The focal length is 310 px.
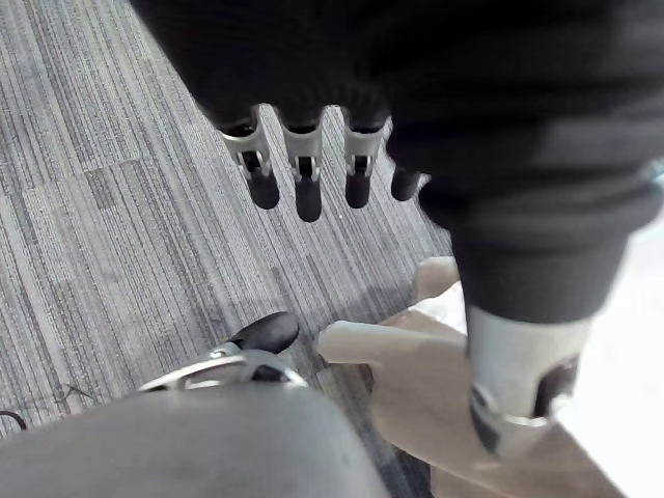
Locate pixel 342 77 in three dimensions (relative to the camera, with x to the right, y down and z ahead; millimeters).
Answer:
(1, -38, 65)

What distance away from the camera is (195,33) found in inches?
2.44

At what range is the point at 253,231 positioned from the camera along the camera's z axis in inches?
22.71

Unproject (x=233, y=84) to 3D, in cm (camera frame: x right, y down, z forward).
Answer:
(-2.5, -4.2, 7.6)

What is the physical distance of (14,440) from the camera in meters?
0.139

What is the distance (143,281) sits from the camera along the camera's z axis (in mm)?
520

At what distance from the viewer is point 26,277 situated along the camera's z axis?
1.587ft

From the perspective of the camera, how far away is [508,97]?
46mm

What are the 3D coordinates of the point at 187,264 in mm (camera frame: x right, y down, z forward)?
(-262, 9, 540)

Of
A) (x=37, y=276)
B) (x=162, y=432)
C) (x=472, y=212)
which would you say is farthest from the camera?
(x=37, y=276)

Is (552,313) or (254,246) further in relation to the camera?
(254,246)

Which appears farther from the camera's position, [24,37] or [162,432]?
[24,37]

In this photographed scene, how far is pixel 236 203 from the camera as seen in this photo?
0.578 m

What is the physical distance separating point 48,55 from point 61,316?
46.0 cm

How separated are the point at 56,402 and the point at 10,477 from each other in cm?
48.3

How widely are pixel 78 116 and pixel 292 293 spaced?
0.476m

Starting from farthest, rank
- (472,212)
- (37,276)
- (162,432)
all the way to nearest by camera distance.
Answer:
(37,276), (162,432), (472,212)

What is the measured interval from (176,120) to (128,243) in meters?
0.239

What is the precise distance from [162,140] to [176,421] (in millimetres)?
563

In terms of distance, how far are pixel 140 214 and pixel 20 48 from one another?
1.205ft

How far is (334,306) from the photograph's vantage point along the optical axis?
58.9 centimetres

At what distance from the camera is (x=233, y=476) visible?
0.115 m
